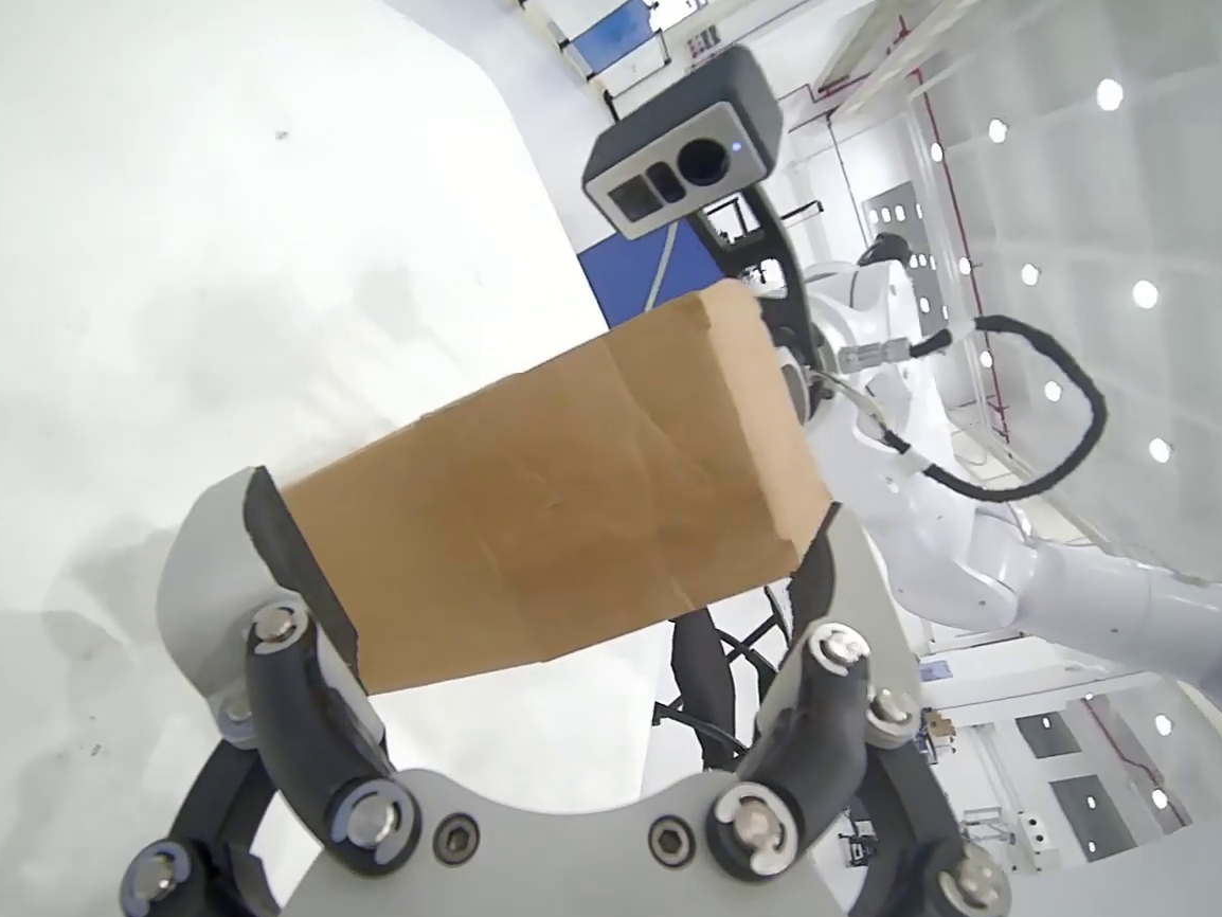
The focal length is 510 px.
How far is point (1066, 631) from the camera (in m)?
0.420
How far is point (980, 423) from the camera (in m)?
6.397
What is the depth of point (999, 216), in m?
5.782
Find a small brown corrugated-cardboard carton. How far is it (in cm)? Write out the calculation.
Position in the image: (639, 480)
Edges: (509, 377), (620, 634)
Apparent size = √((620 - 509)² + (634 - 377)²) = 280 px
Actual size ≈ 7.7 cm
Depth = focal length × actual size / apparent size = 510 × 7.7 / 280 = 14.0 cm
